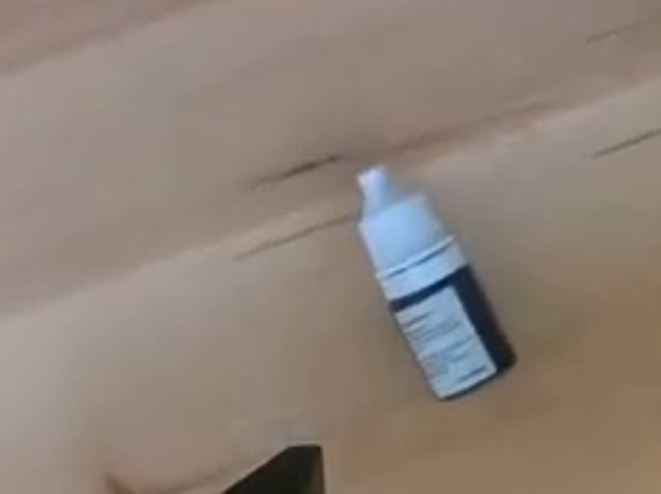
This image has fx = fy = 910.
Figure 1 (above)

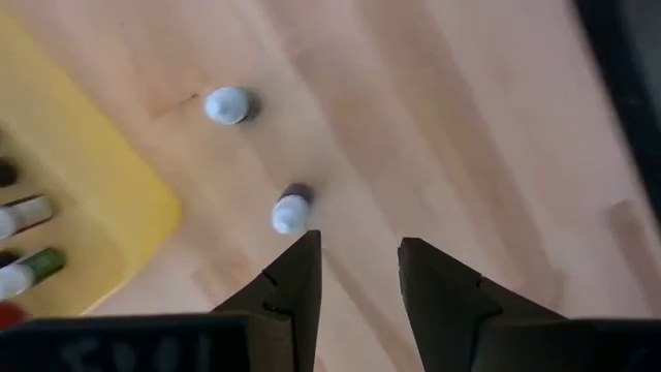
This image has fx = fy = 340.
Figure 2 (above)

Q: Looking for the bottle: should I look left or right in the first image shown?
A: Right
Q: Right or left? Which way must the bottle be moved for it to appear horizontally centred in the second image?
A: Right
